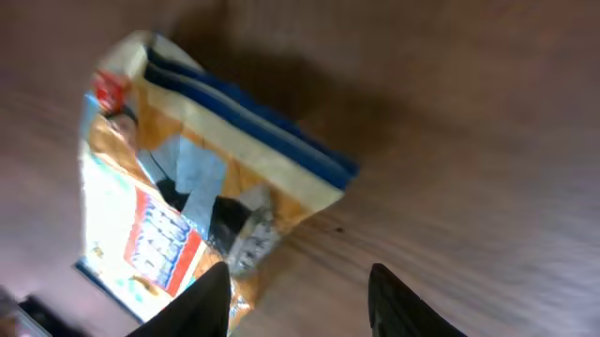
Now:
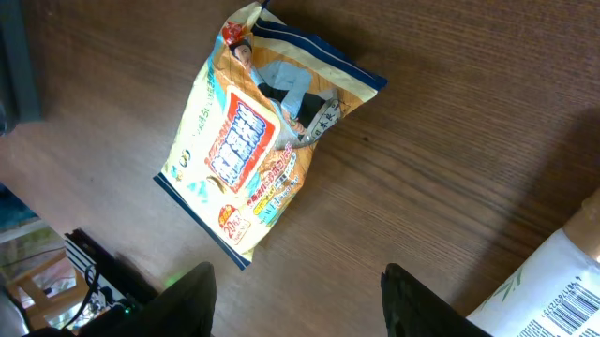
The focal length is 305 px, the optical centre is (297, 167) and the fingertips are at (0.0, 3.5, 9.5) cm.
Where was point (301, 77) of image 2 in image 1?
[208, 168]
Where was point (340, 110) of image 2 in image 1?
[278, 231]
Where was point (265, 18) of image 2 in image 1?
[163, 52]
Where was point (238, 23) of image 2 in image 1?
[116, 73]
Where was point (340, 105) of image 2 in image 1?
[276, 222]
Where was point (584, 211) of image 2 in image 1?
out of view
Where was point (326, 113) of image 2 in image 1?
[254, 236]
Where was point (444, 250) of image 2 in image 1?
out of view
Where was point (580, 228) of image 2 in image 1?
out of view
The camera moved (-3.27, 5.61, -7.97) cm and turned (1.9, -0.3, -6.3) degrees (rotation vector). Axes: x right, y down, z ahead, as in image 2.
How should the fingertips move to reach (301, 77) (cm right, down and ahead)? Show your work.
Match in image 1: (208, 168)
Lens distortion: small
With the camera's turn undone = (208, 168) rotated by (-1.9, 0.3, 6.3) degrees = (210, 168)
Parallax in x = 210 - 301 = -91 px
Pixels from centre = 210 - 297 = -87 px
Depth = (focal length × move right - pixels from centre × move ahead) / parallax = (305 × (-3.27) - (-87) × (-7.97)) / (-91) = (-997.35 - 693.39) / (-91) = -1690.74 / (-91) = 18.6 cm
Right of the camera = (x - centre x) × depth / focal length = (301 - 297) × 18.6 / 305 = 0.2 cm
Down from the camera = (y - centre y) × depth / focal length = (77 - 167) × 18.6 / 305 = -5.5 cm
Offset = (right, down, depth) - fingertips = (0.2, -5.5, 18.6) - (0.0, 3.5, 9.5) = (0.2, -9.0, 9.1) cm
Between the fingers? no
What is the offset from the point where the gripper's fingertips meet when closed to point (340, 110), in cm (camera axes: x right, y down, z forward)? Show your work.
Match in image 1: (278, 231)
Lens distortion: small
With the camera's turn undone = (278, 231) rotated by (-1.9, 0.3, 6.3) degrees = (272, 239)
Parallax in y = 239 - 110 = 129 px
Pixels from centre = 239 - 167 = 72 px
Depth = (focal length × move down - pixels from centre × move ahead) / parallax = (305 × 5.61 - 72 × (-7.97)) / 129 = (1711.05 - (-573.84)) / 129 = 2284.89 / 129 = 17.7 cm
Right of the camera = (x - centre x) × depth / focal length = (340 - 297) × 17.7 / 305 = 2.5 cm
Down from the camera = (y - centre y) × depth / focal length = (110 - 167) × 17.7 / 305 = -3.3 cm
Offset = (right, down, depth) - fingertips = (2.5, -3.3, 17.7) - (0.0, 3.5, 9.5) = (2.5, -6.8, 8.2) cm
Between the fingers? no
